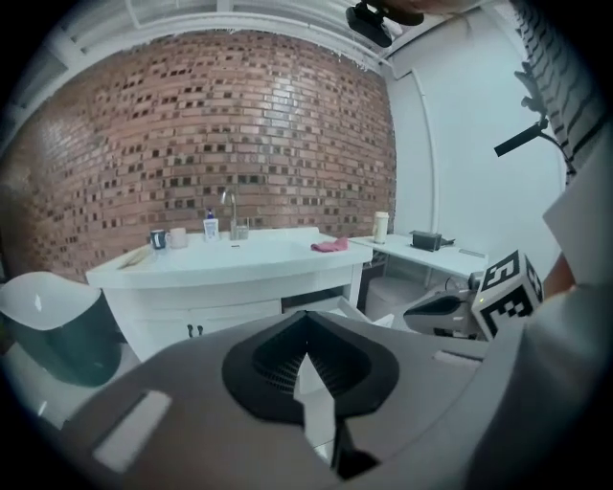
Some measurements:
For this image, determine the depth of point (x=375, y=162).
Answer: Roughly 1088 millimeters.
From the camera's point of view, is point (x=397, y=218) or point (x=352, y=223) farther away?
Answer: Point (x=397, y=218).
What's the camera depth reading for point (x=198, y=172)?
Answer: Roughly 633 millimeters.
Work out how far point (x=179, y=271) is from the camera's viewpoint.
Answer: Roughly 296 millimeters.
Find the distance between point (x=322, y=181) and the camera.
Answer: Roughly 933 millimeters.
